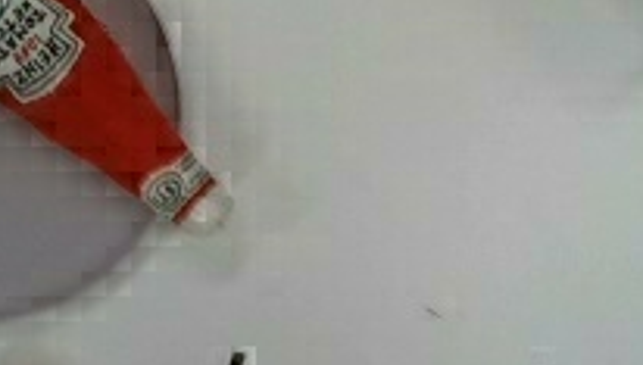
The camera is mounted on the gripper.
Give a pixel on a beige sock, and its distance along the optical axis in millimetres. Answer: This image doesn't seem to have a beige sock in it.
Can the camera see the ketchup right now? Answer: yes
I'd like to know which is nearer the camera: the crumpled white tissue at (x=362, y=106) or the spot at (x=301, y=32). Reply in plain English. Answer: The camera can't see the crumpled white tissue from here.
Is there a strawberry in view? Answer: no
